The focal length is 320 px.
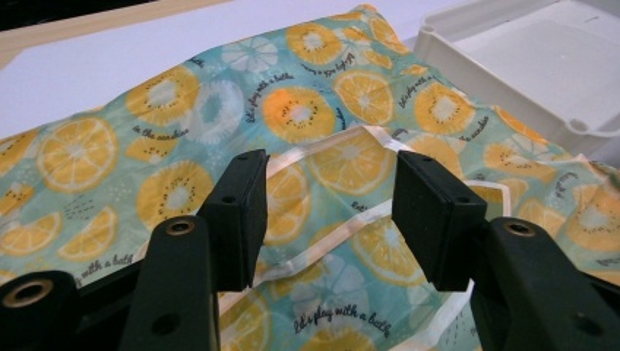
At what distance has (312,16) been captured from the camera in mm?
411

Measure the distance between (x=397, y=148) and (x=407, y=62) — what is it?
0.461 ft

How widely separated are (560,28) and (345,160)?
43.3cm

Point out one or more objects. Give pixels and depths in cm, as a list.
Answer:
- strap (323,142): 17.8 cm

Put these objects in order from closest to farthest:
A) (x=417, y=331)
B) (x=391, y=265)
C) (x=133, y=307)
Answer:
(x=133, y=307) → (x=417, y=331) → (x=391, y=265)

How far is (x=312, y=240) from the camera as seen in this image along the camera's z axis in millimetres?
172

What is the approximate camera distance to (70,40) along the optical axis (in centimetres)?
35.8

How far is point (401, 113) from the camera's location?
10.14 inches

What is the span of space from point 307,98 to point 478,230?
0.524 ft

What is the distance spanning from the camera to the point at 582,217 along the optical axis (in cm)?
19.6

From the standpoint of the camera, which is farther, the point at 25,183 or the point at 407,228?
the point at 25,183

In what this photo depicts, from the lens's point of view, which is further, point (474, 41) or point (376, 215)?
point (474, 41)

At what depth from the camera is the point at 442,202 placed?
7.9 cm

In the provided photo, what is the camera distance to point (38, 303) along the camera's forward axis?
0.184 feet

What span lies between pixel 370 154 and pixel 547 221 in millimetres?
108

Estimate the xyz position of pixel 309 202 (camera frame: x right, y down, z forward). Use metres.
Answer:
(0.000, 0.015, 0.179)

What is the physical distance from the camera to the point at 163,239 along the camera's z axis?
0.069 m

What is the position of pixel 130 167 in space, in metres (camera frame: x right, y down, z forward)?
(-0.113, -0.005, 0.199)
